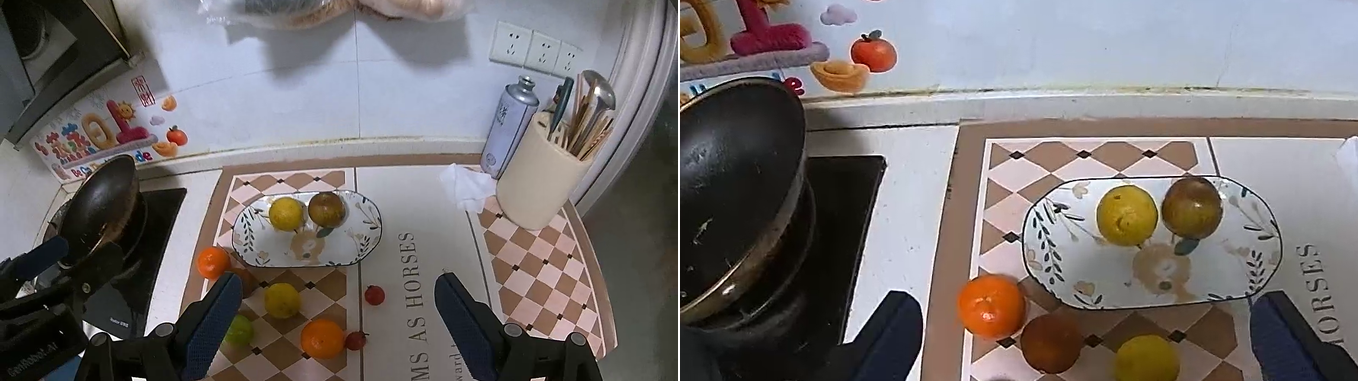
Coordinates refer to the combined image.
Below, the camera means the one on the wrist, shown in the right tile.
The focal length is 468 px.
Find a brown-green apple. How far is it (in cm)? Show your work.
Location: (1192, 206)
Opposite edges: (1165, 194), (1220, 222)
Size in the image = √((1220 - 1165)² + (222 - 194)²) = 62 px
Actual size ≈ 6.3 cm
Depth = focal length × actual size / size in the image = 468 × 6.3 / 62 = 47.6 cm
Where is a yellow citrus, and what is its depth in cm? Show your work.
Location: (1127, 214)
Opposite edges: (1096, 215), (1158, 215)
Size in the image = 1158 - 1096 = 62 px
Actual size ≈ 6.2 cm
Depth = focal length × actual size / size in the image = 468 × 6.2 / 62 = 46.8 cm
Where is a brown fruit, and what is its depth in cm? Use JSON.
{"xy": [1052, 343], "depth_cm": 37.2}
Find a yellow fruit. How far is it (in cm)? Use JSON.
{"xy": [1146, 366], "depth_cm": 36.0}
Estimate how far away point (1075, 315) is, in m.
0.439
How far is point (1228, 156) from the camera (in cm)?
58.2
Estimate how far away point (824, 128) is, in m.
0.593
